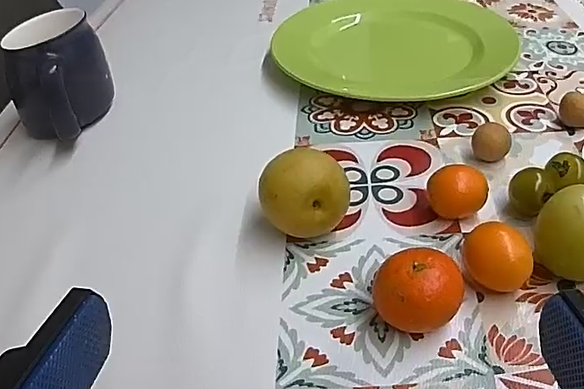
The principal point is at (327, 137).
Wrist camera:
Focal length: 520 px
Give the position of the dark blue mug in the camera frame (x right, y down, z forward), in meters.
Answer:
(-0.196, -0.049, 0.349)
